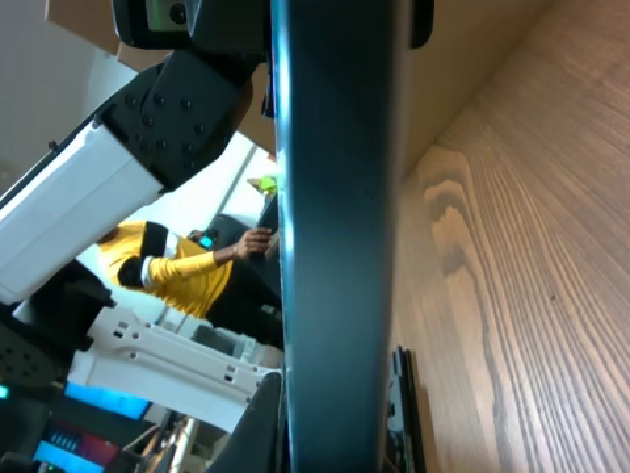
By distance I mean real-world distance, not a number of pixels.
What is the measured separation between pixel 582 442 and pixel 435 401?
0.581ft

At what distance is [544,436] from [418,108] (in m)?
0.569

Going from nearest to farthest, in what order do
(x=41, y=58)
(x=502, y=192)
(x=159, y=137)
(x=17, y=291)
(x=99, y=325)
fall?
(x=159, y=137) → (x=17, y=291) → (x=99, y=325) → (x=502, y=192) → (x=41, y=58)

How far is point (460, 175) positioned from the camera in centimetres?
66.5

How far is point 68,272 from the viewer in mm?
359

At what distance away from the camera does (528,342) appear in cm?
40.6

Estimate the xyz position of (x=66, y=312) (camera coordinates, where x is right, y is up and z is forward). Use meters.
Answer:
(-0.203, -0.062, 0.340)

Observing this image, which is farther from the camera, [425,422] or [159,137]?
[425,422]

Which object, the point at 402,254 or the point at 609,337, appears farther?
the point at 402,254

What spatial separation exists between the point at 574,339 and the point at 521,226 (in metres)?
0.158

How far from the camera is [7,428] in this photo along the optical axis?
2.919 m

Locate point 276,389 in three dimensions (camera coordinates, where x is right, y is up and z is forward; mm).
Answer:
(-7, -29, 81)

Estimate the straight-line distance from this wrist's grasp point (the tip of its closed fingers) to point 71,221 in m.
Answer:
0.234

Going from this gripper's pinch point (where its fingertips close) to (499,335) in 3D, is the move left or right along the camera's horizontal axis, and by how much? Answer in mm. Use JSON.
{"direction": "right", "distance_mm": 192}

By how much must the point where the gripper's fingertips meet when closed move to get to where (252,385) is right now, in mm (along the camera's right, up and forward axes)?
(-56, -105, 301)

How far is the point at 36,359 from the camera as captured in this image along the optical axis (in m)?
0.321

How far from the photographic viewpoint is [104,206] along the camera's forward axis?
0.851 feet

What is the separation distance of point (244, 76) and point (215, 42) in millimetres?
116

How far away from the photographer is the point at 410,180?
827 mm

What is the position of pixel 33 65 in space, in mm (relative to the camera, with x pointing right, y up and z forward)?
(-1755, 1068, 2583)

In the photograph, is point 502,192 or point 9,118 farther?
point 9,118

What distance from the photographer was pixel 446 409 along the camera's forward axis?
0.459 metres

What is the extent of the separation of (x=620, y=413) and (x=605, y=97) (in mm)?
332

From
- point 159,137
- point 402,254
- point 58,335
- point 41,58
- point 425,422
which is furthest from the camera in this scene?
point 41,58

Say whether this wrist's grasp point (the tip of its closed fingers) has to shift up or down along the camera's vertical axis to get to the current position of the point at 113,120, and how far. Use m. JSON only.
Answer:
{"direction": "up", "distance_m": 0.098}

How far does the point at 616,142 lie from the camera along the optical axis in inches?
16.61

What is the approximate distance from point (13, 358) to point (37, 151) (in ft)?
10.345
